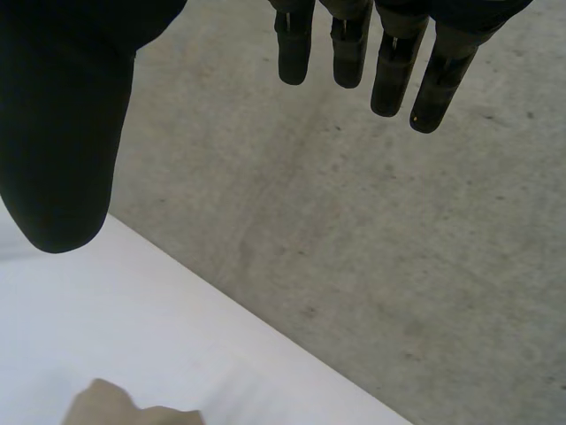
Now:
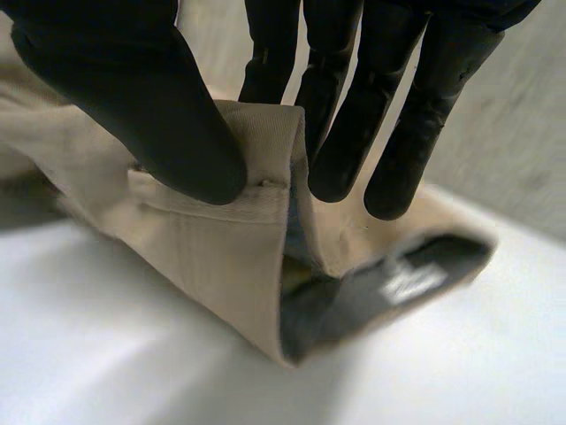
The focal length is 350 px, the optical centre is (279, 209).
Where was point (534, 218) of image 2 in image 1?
[309, 340]
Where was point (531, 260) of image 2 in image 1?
[287, 378]
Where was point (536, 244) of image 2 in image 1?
[301, 363]
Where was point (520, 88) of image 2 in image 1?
[301, 245]
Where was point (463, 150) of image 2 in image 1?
[266, 283]
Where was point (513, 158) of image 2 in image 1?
[296, 293]
